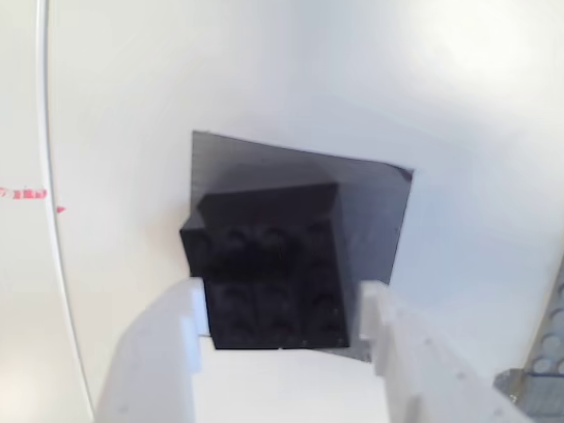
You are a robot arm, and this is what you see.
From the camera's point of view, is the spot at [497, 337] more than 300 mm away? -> no
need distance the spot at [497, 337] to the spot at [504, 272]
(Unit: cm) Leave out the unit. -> 2.1
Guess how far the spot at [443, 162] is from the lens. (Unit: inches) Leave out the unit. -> 4.8
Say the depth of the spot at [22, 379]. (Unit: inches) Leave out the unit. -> 7.1
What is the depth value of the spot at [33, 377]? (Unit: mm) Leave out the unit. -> 177
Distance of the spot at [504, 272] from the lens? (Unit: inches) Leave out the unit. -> 5.1
